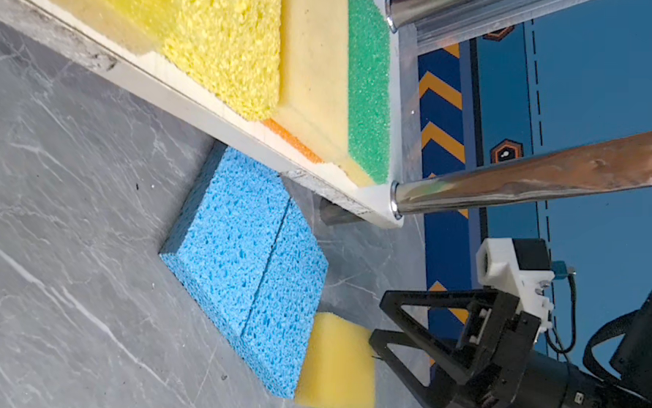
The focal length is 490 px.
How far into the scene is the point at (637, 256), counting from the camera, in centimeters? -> ~74.7 centimeters
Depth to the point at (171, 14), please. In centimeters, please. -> ~17.1 centimeters
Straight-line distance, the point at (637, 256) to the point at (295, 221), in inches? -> ~21.9 inches
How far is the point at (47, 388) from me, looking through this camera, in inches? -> ~7.4 inches
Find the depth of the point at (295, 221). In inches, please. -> ~15.1 inches
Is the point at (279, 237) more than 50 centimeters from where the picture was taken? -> No
